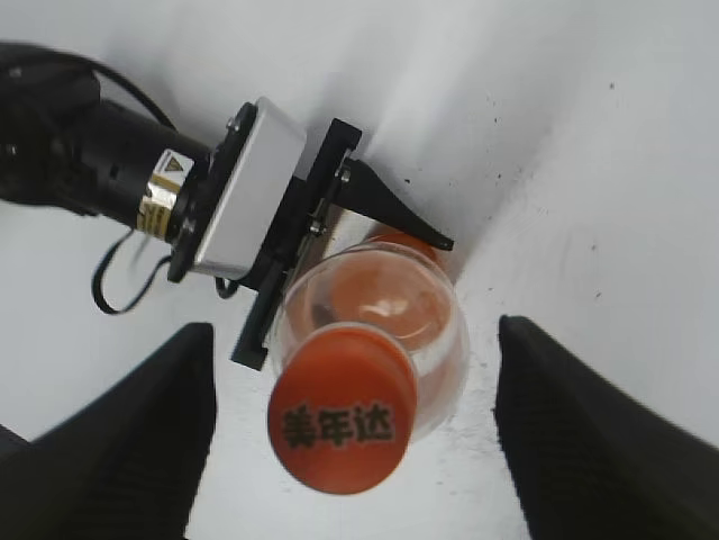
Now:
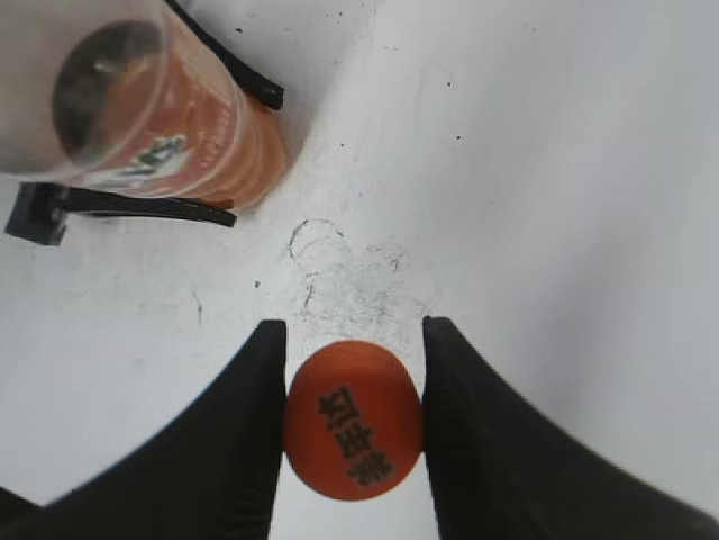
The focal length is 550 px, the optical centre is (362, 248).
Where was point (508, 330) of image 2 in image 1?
hidden
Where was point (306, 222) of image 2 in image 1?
hidden
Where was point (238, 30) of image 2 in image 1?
[407, 181]
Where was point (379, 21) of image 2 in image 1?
[534, 186]
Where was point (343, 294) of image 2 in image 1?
[478, 417]
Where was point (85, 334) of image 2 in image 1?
[254, 422]
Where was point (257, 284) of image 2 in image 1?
hidden
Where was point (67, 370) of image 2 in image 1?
[236, 450]
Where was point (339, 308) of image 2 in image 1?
[474, 429]
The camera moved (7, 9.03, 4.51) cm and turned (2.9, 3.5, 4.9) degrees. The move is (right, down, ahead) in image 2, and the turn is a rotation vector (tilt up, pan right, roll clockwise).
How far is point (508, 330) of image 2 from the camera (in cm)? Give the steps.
Match in image 1: hidden, so can't triangulate
Estimated depth ≈ 28.6 cm
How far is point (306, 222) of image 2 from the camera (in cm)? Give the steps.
Match in image 1: hidden, so can't triangulate
Estimated depth ≈ 29.4 cm
